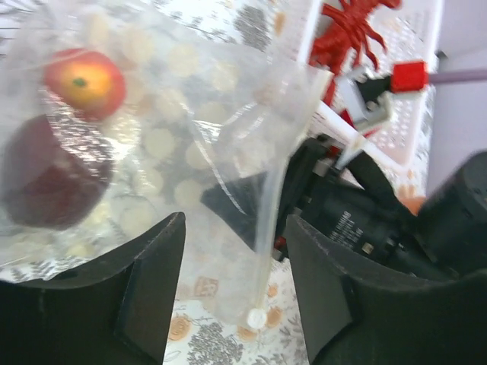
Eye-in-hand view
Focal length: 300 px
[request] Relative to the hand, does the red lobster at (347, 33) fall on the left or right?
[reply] right
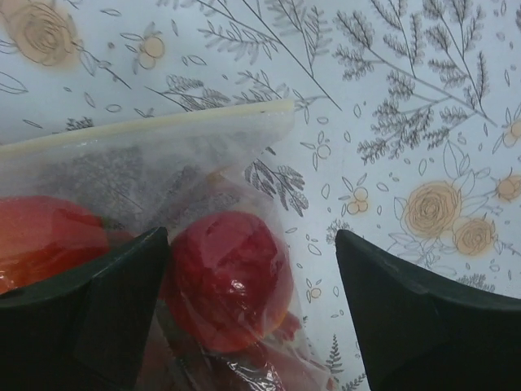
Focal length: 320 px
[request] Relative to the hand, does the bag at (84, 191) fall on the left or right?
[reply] left
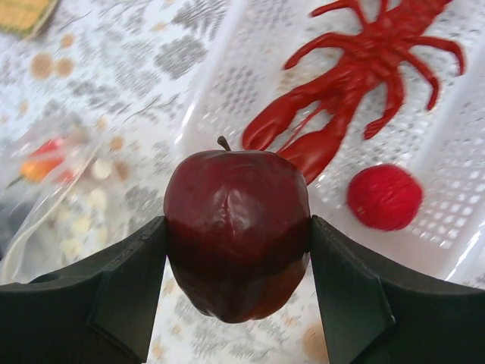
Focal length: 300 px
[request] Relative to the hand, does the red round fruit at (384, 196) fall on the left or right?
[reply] right
